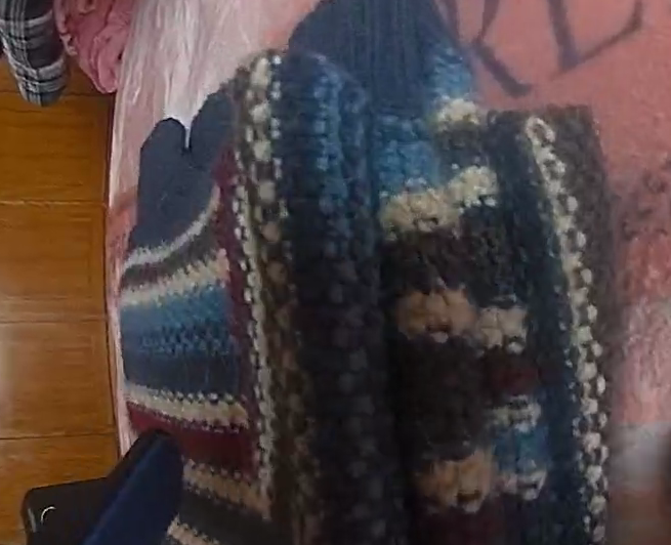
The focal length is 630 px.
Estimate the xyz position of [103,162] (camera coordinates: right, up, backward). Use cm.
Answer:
(-83.6, 38.2, -212.1)

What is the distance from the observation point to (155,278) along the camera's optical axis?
0.722 feet

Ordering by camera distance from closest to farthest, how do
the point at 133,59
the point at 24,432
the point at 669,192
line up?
the point at 669,192 → the point at 133,59 → the point at 24,432

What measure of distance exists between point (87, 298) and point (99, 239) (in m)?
0.209

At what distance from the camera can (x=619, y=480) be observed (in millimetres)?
111

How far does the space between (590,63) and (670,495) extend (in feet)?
0.290

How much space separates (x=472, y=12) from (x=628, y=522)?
0.426 ft

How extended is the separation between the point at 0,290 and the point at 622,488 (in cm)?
217.8

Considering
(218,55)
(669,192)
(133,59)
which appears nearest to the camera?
(669,192)

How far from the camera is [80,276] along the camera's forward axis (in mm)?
2054

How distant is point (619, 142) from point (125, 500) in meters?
0.111

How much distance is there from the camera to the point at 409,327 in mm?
104

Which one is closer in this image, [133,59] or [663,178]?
[663,178]

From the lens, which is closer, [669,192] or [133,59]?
[669,192]

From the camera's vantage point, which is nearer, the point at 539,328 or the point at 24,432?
the point at 539,328

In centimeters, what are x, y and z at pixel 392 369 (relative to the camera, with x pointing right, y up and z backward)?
(0.9, -1.6, -10.5)

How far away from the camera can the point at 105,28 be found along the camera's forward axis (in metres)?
0.950

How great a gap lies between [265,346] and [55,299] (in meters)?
2.126

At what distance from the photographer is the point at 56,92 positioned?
108.4 centimetres

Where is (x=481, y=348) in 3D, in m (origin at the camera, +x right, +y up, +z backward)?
(0.025, -0.013, -0.106)

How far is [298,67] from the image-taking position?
104mm

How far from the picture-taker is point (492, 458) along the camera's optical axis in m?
0.103

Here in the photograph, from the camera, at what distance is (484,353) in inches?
4.18
